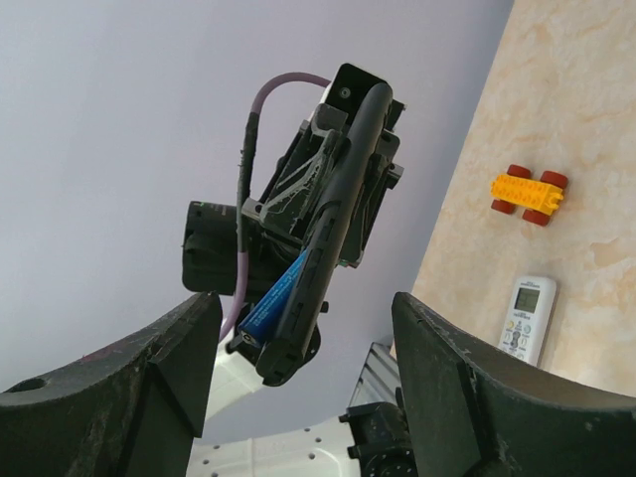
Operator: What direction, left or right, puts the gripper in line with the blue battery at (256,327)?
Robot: left
